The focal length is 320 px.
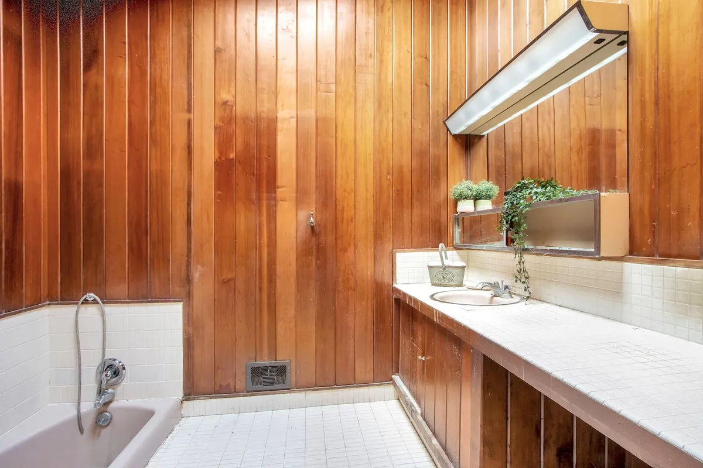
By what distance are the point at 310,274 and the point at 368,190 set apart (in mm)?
679

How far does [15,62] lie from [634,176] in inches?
114

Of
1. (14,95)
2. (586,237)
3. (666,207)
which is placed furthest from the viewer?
(14,95)

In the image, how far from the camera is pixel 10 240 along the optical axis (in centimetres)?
159

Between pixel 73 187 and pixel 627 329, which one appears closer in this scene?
pixel 627 329

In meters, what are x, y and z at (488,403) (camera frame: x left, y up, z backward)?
(-0.48, -0.59, -1.10)

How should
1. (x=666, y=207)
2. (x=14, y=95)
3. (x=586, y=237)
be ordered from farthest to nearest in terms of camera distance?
1. (x=14, y=95)
2. (x=586, y=237)
3. (x=666, y=207)

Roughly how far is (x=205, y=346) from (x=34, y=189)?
129cm

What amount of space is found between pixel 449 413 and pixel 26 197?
2409mm

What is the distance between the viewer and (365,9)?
6.93 feet

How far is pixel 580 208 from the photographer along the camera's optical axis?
1326 mm

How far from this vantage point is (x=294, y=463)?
1559 millimetres

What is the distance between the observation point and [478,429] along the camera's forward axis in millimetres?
1112

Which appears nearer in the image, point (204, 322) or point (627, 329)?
point (627, 329)

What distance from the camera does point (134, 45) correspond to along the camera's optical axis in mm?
1908

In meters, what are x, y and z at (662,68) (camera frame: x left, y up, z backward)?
(-1.02, 0.54, -1.03)

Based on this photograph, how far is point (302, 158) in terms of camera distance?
206 centimetres

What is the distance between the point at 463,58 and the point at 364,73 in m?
0.73

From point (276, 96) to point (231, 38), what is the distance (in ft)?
1.43

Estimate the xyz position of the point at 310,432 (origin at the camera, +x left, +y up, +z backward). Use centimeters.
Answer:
(23, -113, -180)

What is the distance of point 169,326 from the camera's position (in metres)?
1.92

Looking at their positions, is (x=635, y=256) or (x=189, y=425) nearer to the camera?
(x=635, y=256)

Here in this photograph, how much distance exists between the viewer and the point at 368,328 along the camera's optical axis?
7.02ft
